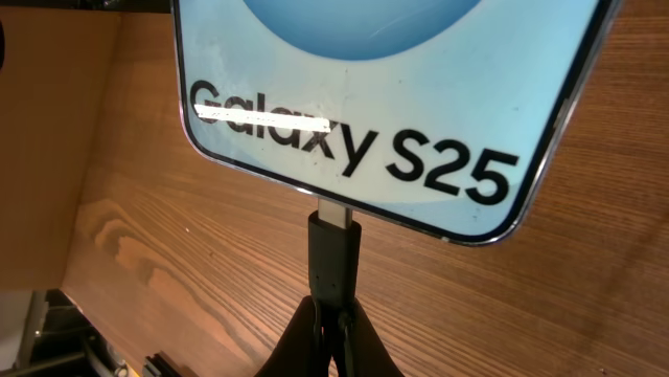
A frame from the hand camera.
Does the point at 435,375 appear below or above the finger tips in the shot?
The point at 435,375 appears below the finger tips in the shot.

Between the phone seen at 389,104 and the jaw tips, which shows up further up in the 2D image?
In the 2D image, the phone seen at 389,104 appears further up.

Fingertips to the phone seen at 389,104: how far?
Close to 6.4 centimeters.

